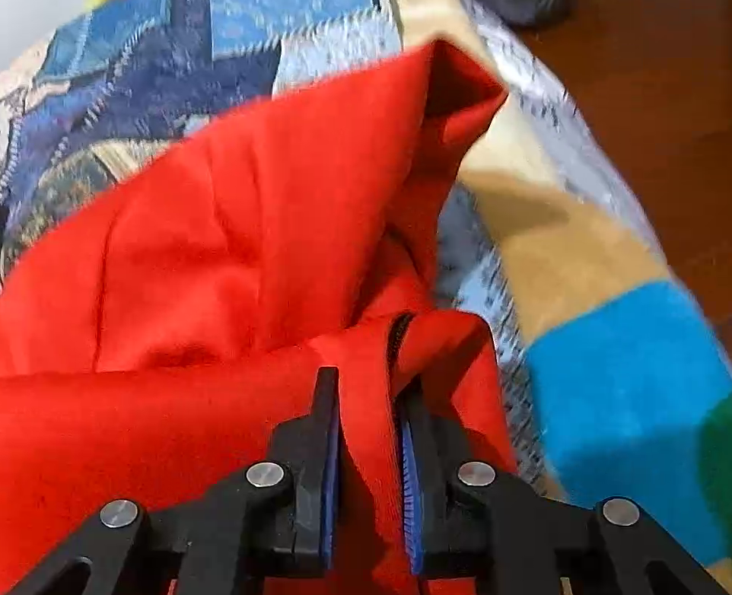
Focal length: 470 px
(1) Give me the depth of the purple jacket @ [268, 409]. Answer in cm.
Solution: I can't spot any purple jacket.
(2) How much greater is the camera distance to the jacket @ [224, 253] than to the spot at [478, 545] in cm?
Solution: 9.5 cm.
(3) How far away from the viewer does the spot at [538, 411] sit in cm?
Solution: The spot at [538, 411] sits about 15.4 cm away.
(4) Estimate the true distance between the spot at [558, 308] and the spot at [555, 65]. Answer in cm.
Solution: It comes to 105.9 cm.
